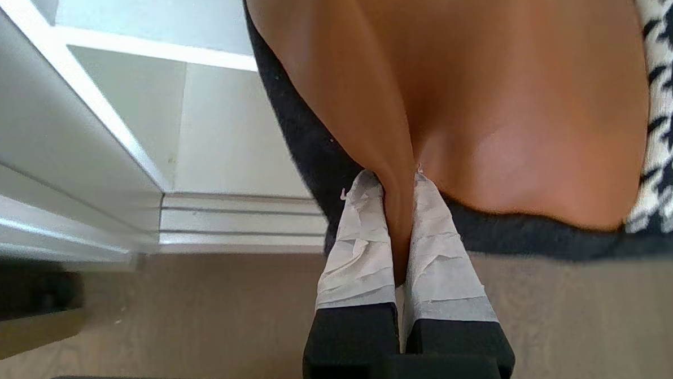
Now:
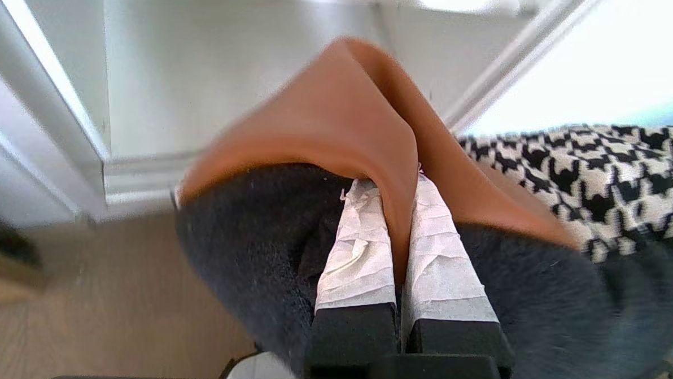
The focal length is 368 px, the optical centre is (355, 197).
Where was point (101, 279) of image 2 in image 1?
[142, 321]
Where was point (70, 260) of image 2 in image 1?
[113, 294]
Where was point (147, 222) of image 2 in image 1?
[200, 261]
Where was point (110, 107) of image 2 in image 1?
[181, 125]
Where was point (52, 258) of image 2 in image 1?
[96, 289]
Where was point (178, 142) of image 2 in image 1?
[249, 178]
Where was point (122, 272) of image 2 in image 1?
[165, 317]
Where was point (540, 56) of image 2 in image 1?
out of view
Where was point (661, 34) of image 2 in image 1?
out of view
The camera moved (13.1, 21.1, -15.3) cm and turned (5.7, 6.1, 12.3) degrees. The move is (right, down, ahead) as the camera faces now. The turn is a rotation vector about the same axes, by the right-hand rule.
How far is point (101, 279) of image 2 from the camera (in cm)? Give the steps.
Same point in image 1: (142, 321)
Lens distortion: small
Without the rotation = (142, 321) rotated by (-5.7, -6.1, -12.3) degrees = (115, 427)
Disparity in y = 427 - 279 = 148 px
Pixels from centre = 427 - 197 = 230 px
Depth = (focal length * move down - pixels from centre * move ahead) / disparity = (368 * 21.1 - 230 * (-15.3)) / 148 = (7764.8 - (-3519)) / 148 = 11283.8 / 148 = 76.2 cm
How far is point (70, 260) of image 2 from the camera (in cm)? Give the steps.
Same point in image 1: (113, 294)
Lens distortion: small
Without the rotation = (113, 294) rotated by (-5.7, -6.1, -12.3) degrees = (76, 405)
Disparity in y = 405 - 260 = 145 px
Pixels from centre = 405 - 197 = 208 px
Depth = (focal length * move down - pixels from centre * move ahead) / disparity = (368 * 21.1 - 208 * (-15.3)) / 145 = (7764.8 - (-3182.4)) / 145 = 10947.2 / 145 = 75.5 cm
